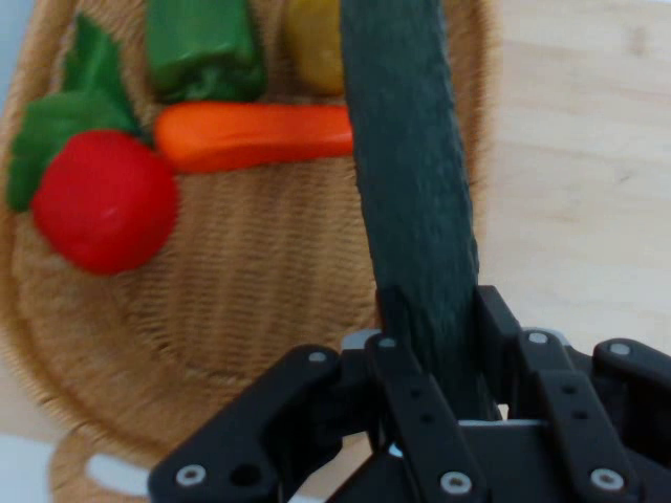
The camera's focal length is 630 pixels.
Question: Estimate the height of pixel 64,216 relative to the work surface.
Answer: 7.1 centimetres

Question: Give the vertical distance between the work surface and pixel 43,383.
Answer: 5.7 centimetres

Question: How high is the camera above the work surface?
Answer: 38.1 centimetres

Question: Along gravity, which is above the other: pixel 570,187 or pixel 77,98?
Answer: pixel 77,98

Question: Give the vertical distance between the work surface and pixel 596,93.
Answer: 0.0 centimetres

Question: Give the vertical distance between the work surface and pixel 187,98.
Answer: 3.5 centimetres

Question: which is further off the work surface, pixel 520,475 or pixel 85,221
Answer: pixel 520,475

